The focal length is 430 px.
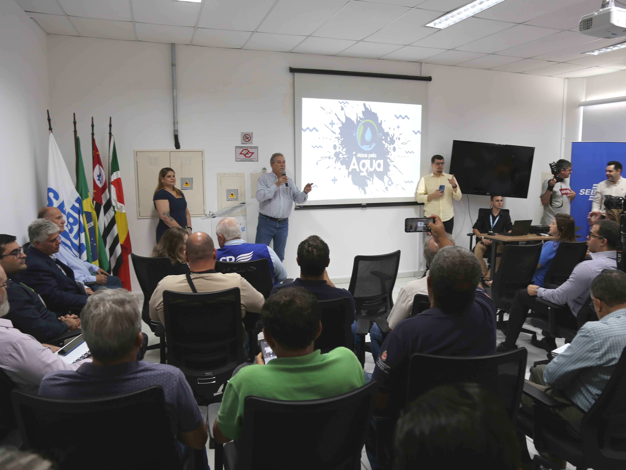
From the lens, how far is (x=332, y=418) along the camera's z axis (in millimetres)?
1250

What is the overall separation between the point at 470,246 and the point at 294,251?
2.68 metres

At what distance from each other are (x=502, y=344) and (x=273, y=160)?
135 inches

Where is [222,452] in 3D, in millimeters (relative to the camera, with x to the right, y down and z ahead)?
(-338, 811, 1609)

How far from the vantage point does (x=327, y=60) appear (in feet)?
19.4

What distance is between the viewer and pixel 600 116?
7140 mm

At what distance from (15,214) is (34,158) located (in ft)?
2.85

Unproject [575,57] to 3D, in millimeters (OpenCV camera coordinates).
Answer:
(3712, -2501, 5944)

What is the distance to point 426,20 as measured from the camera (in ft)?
14.6

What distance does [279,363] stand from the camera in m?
1.36

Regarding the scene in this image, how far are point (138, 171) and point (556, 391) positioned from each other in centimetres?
495

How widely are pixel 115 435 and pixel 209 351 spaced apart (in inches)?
45.9

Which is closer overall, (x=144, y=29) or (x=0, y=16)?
(x=0, y=16)

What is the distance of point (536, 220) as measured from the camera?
7.41 m

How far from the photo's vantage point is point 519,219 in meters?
7.31

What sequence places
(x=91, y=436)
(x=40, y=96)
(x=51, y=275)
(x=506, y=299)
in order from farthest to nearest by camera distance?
(x=40, y=96)
(x=506, y=299)
(x=51, y=275)
(x=91, y=436)

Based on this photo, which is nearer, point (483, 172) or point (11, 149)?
point (11, 149)

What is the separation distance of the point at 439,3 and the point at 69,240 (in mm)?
4185

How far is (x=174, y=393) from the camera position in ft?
4.59

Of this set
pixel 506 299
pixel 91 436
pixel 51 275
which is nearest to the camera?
pixel 91 436

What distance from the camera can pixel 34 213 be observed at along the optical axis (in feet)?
14.0

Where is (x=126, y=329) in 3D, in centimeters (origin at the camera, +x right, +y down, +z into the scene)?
(-60, 30, 140)

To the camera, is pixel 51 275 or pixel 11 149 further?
pixel 11 149
